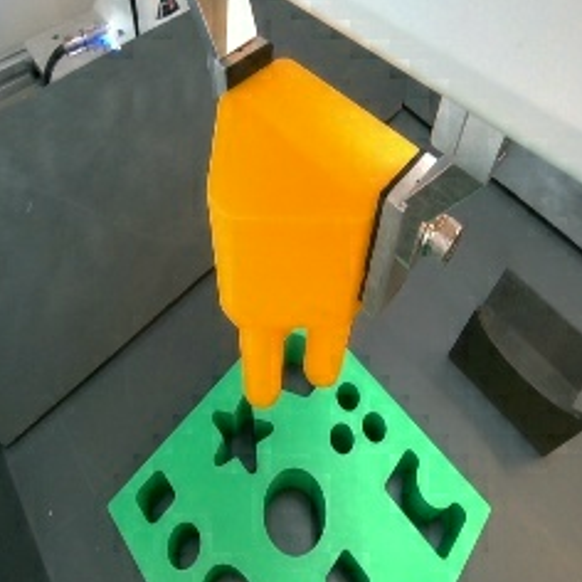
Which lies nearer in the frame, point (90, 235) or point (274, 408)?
point (274, 408)

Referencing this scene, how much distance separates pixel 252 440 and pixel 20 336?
249mm

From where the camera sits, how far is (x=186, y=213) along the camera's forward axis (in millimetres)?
455

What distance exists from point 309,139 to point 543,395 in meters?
0.352

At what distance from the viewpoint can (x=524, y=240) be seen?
524mm

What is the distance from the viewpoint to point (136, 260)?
1.405 feet

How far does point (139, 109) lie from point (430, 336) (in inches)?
15.32

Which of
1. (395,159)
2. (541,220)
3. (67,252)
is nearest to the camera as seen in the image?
(395,159)

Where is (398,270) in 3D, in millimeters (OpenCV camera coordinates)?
(33, -5, 120)

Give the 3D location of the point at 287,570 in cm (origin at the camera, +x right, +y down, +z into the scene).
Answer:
(-0.3, 16.5, 29.8)

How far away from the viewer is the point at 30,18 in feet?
2.238

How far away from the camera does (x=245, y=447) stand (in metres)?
0.380

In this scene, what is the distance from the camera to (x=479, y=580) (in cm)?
34.6

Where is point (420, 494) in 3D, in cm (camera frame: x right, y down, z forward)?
(11.1, 13.1, 33.0)

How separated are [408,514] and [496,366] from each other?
144 millimetres

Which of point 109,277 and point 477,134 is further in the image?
point 109,277

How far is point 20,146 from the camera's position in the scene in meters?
0.421

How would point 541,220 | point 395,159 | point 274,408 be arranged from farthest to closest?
point 541,220 > point 274,408 > point 395,159

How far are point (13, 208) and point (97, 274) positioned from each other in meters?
0.099

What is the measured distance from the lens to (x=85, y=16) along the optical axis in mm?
712

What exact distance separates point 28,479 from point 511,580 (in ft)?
1.509

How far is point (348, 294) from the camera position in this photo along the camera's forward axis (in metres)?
0.130

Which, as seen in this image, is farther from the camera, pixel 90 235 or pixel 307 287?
pixel 90 235
